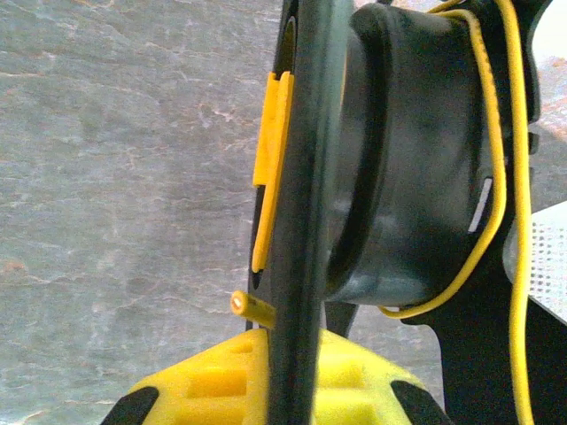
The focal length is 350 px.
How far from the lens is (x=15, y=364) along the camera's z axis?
30.1cm

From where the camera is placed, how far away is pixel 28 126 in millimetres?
319

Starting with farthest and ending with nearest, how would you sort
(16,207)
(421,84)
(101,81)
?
1. (101,81)
2. (16,207)
3. (421,84)

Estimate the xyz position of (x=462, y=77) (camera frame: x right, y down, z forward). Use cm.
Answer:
(4.9, -3.6, 9.3)

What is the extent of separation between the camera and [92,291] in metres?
0.325

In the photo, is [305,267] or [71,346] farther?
[71,346]

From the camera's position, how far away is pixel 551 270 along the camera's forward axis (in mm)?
521

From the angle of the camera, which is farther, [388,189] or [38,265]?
[38,265]

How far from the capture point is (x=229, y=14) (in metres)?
0.393

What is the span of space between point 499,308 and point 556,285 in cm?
56.8

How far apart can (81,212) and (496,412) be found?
13.52 inches

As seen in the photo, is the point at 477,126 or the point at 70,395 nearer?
the point at 477,126

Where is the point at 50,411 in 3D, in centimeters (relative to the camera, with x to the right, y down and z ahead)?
(-20.2, 17.6, 30.6)

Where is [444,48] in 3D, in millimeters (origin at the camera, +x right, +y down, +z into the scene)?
(44, -44, 93)

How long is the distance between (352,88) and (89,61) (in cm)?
34.3

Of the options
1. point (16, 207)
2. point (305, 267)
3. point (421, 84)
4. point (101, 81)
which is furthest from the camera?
point (101, 81)

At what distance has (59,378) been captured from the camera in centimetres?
31.1

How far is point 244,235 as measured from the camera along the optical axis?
1.237 ft

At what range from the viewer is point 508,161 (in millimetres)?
91

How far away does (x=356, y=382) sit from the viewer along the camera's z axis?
65 millimetres

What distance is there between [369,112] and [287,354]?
66 millimetres

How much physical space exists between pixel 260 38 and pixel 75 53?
7.68 inches
